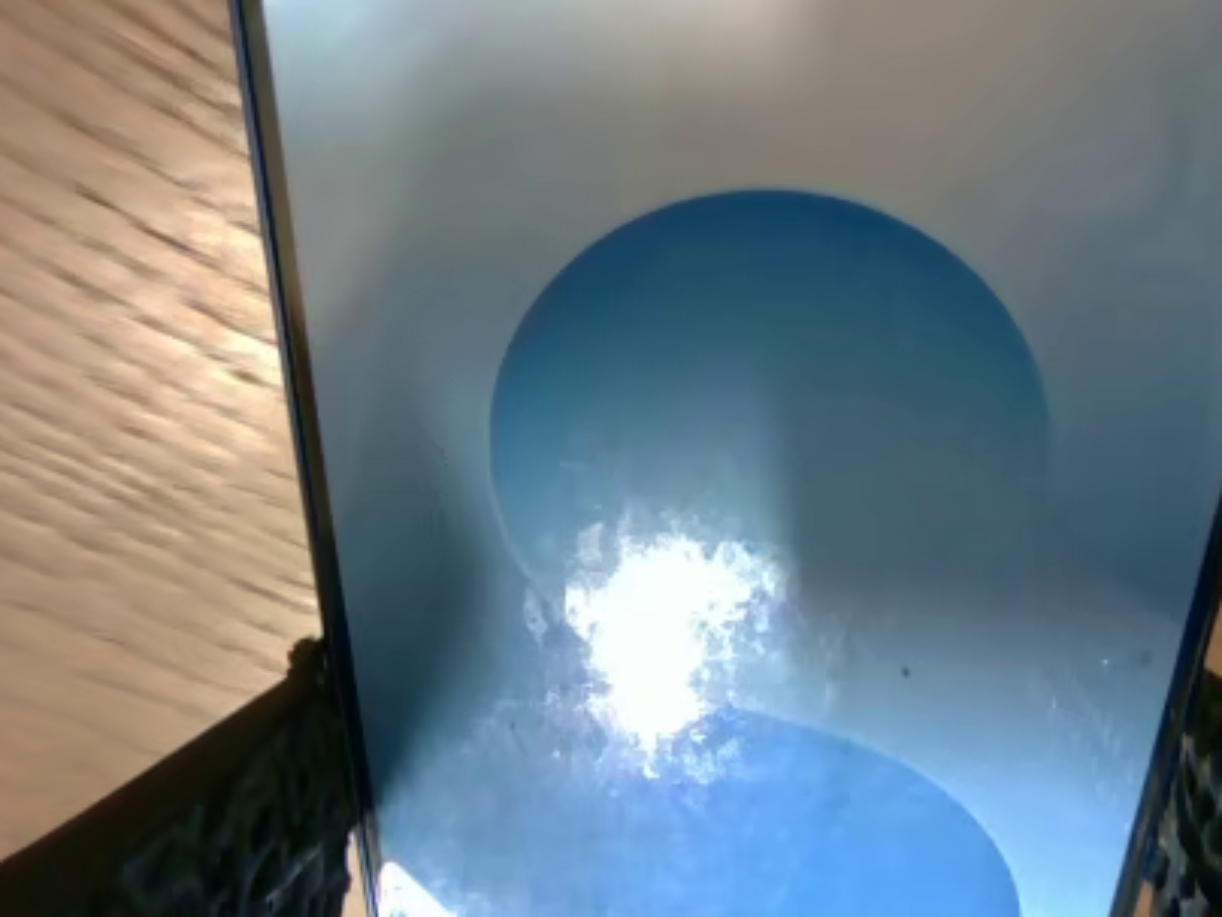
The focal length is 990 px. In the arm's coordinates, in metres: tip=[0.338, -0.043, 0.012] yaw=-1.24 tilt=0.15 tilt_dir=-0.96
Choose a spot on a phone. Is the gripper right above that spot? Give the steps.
Phone: at (803, 140)
Spot straight below the gripper: (750, 730)
Error right in the image: about 0.004 m
Error up in the image: about 0.057 m
Image right, in the arm's axes = (cos(yaw), sin(yaw)) = (cos(-1.24), sin(-1.24)) = (0.325, -0.946)
Image up, in the arm's axes = (-sin(yaw), cos(yaw)) = (0.946, 0.325)
Move = error right * image right + error up * image up = 0.004 * (0.325, -0.946) + 0.057 * (0.946, 0.325) = (0.055, 0.015) m
Goal = tip + move = (0.338, -0.043) + (0.055, 0.015) = (0.393, -0.028) m
Length of the move = sqrt(0.055^2 + 0.015^2) = 0.057 m
Lined up (within 0.02 m)? 0.057 >= 0.02, so no
